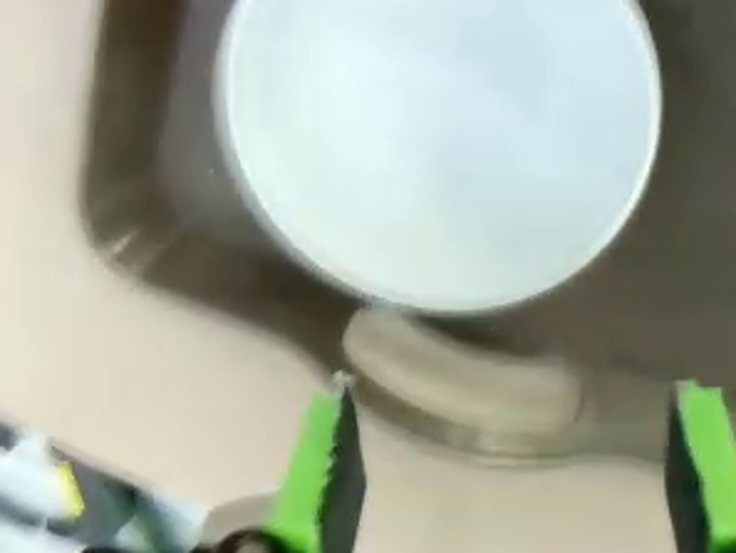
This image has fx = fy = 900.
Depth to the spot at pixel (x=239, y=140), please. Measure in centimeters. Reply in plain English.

Looks like 24.4 cm.

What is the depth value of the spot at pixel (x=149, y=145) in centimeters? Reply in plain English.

Roughly 31.1 cm from the viewpoint.

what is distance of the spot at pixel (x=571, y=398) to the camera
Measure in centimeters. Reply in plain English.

Depth: 30.7 cm.

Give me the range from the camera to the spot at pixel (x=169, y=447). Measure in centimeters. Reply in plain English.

38.4 cm from the camera.

